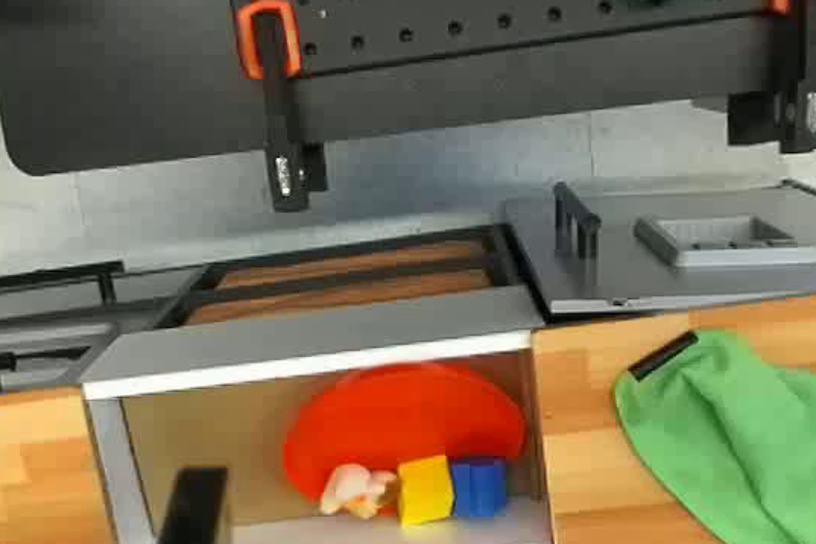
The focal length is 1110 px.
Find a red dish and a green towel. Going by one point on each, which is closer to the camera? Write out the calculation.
Red dish: pixel (412, 411), depth ≈ 86.5 cm
Green towel: pixel (743, 426), depth ≈ 75.2 cm
Depths: 75.2 < 86.5
Answer: green towel
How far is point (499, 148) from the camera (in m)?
1.359
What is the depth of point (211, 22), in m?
0.635
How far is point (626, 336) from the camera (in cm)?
76.5
